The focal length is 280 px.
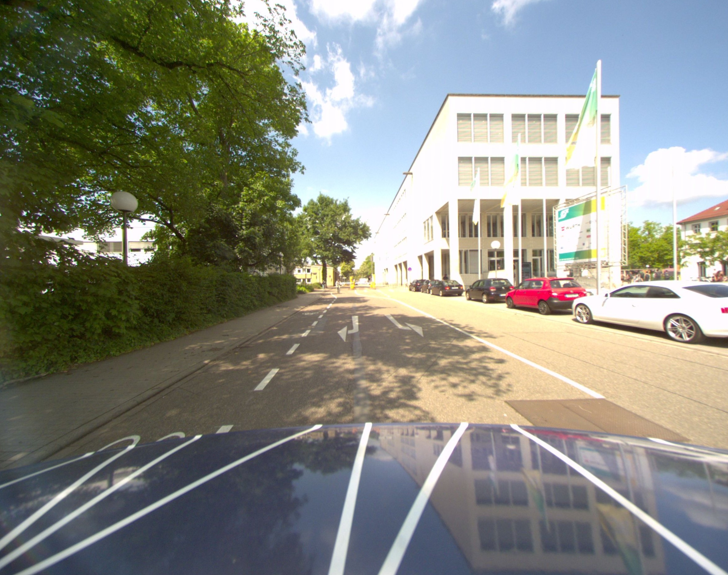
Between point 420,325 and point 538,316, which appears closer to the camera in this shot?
point 420,325

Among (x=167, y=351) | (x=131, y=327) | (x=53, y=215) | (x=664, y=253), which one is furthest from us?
(x=664, y=253)

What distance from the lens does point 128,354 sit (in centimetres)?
664

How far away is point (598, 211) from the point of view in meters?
11.1

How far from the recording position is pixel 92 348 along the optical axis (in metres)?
5.95

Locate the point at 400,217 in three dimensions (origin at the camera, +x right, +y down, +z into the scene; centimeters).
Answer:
(726, -1368, 5518)

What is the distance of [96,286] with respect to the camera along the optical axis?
18.5ft

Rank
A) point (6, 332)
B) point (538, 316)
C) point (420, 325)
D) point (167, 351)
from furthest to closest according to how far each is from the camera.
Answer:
point (538, 316) → point (420, 325) → point (167, 351) → point (6, 332)

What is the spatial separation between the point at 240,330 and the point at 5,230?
613 cm

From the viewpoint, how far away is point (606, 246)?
12709 mm

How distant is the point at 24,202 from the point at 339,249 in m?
53.7

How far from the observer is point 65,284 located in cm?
520

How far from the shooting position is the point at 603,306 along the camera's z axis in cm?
831

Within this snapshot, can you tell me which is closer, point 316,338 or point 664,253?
point 316,338

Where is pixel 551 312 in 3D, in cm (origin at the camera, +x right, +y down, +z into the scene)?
(836, 110, 1249)

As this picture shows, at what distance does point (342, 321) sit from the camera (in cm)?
1155

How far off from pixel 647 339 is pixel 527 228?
1148 inches

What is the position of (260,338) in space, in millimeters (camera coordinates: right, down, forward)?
(-3186, 1566, 8820)

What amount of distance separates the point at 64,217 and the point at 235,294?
299 inches

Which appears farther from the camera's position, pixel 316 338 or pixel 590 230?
pixel 590 230

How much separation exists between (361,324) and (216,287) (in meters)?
5.61

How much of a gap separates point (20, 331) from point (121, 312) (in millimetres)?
1645

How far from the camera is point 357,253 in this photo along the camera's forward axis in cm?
5741
